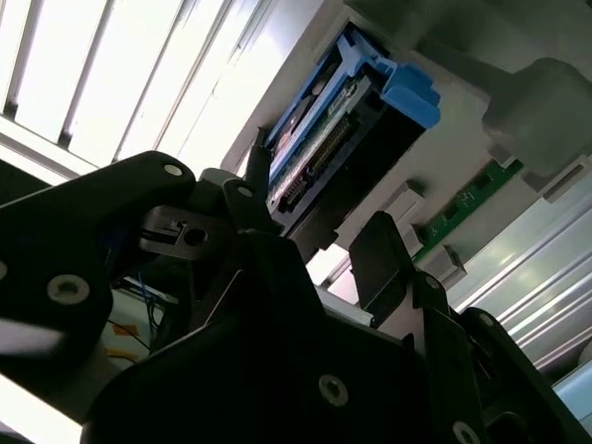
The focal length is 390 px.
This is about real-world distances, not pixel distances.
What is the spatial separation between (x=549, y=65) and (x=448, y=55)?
0.084 metres

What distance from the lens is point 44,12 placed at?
0.794ft

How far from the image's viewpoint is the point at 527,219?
309 millimetres

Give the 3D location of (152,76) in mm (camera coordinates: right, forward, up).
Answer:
(-96, 262, 97)

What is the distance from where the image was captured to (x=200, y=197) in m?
0.109

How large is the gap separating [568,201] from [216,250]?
299 mm

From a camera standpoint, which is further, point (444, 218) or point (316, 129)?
point (444, 218)

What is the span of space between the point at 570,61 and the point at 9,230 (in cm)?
29.9

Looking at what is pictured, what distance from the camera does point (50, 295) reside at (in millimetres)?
61

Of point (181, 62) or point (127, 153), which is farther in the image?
point (127, 153)

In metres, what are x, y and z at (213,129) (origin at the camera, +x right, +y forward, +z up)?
(-0.059, 0.279, 0.066)

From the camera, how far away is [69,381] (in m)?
0.060

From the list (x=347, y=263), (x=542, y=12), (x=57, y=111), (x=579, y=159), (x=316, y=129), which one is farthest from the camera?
(x=347, y=263)

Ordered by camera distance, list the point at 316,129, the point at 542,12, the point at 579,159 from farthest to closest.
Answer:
1. the point at 579,159
2. the point at 542,12
3. the point at 316,129

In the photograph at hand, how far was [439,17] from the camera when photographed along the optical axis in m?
0.233

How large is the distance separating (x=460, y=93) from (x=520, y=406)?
209 millimetres

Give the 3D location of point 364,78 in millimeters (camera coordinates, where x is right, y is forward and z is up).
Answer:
(21, 120, 43)

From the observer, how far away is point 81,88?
0.267 meters

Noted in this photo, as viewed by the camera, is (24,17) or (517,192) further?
(517,192)

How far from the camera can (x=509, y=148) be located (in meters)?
0.132

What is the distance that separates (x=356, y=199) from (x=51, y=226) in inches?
3.46

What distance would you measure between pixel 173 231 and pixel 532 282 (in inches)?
13.41

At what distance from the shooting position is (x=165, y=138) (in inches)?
11.21
